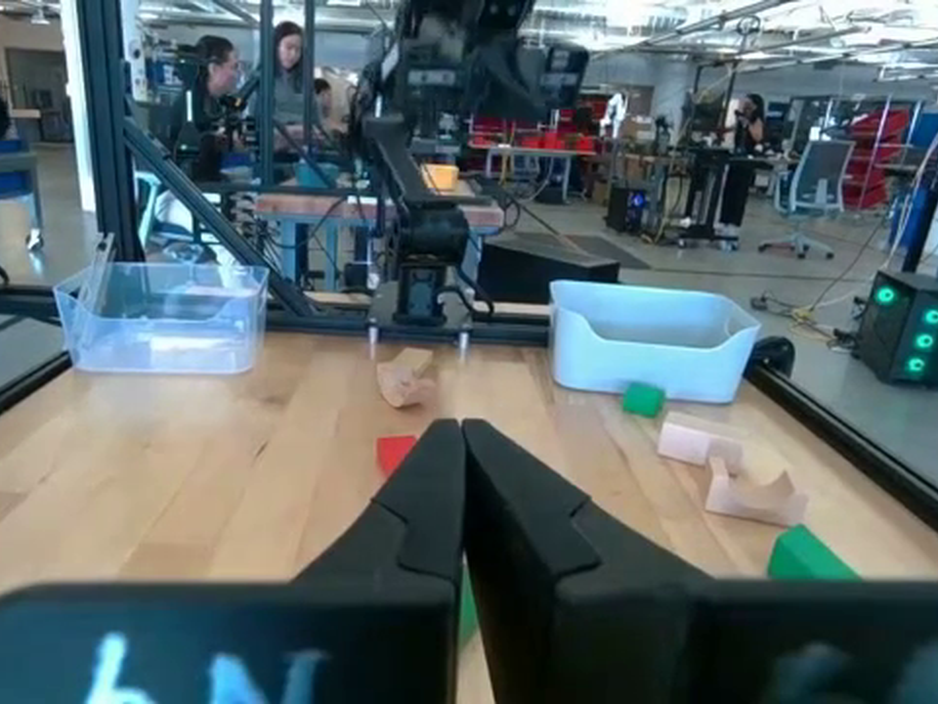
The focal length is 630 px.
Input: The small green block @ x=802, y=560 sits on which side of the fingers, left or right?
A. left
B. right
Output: B.
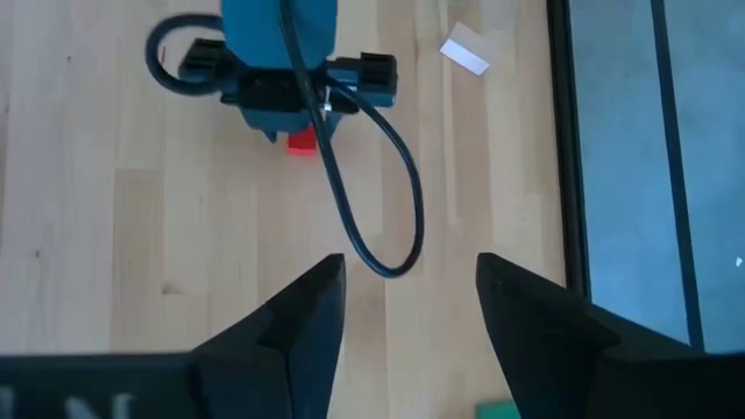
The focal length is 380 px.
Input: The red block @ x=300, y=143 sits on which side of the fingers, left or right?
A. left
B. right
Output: A.
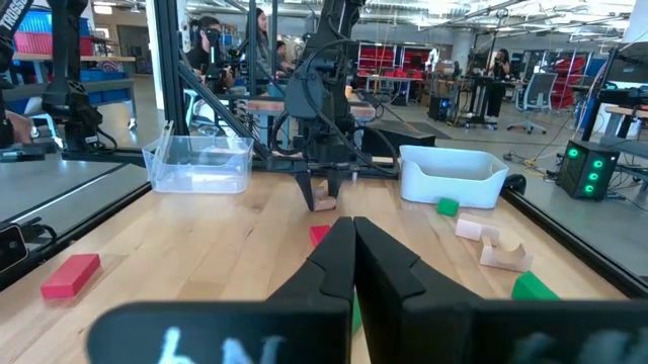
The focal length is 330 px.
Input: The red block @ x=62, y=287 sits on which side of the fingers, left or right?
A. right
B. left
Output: B.
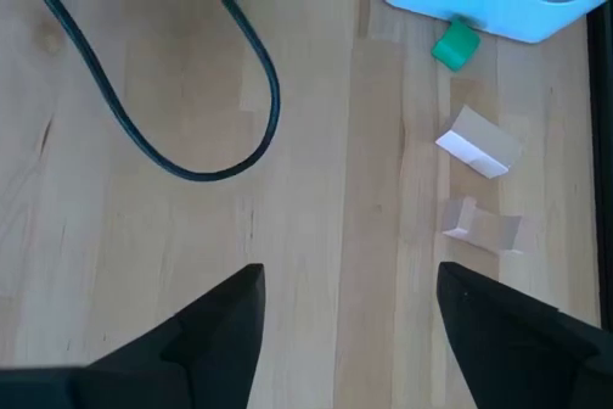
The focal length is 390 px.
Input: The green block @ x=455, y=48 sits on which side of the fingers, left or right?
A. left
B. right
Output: B.
